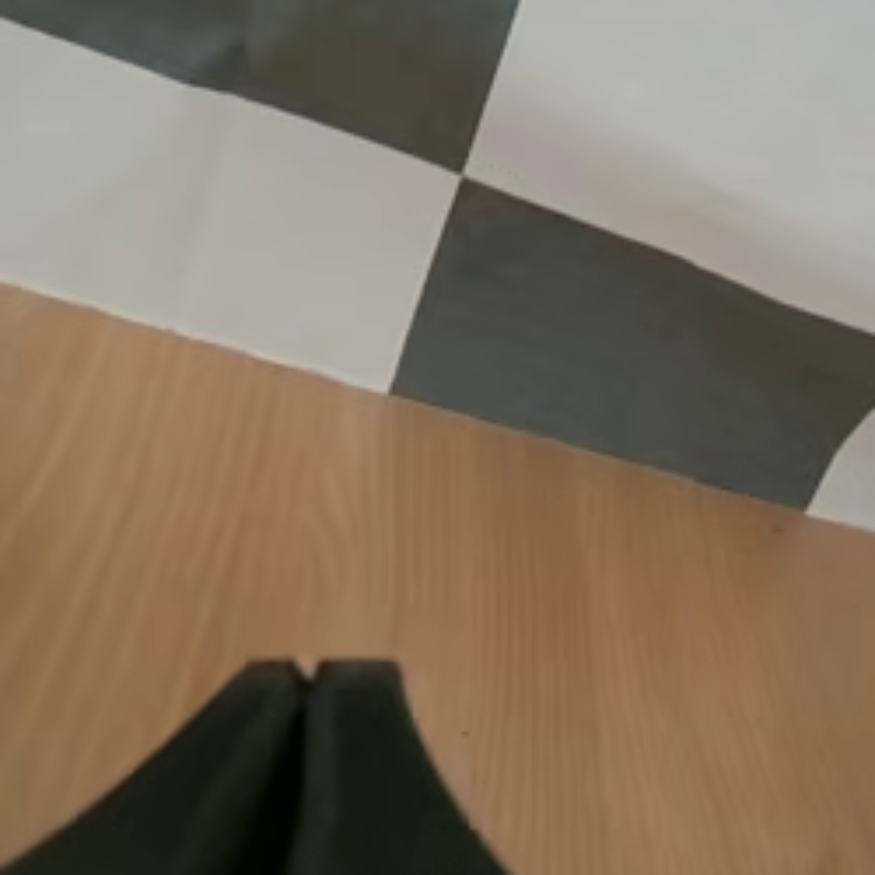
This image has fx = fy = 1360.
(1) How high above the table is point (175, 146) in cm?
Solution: Point (175, 146) is 6.3 cm above the table.
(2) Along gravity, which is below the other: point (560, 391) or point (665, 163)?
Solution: Of point (560, 391) and point (665, 163), point (560, 391) is lower.
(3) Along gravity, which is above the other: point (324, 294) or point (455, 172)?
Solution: The one that's higher is point (455, 172).
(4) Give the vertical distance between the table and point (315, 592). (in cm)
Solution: Measured up from the table, point (315, 592) is at 0.0 cm.
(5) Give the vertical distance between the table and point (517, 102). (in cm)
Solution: Relative to the table, the height of point (517, 102) is 11.6 cm.
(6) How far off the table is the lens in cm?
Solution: The camera is 23.8 cm above the table.
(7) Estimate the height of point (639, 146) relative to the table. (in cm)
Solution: Point (639, 146) is 11.5 cm above the table.
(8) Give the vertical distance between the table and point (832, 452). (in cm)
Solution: Measured up from the table, point (832, 452) is at 2.8 cm.
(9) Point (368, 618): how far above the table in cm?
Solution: Measured up from the table, point (368, 618) is at 0.0 cm.
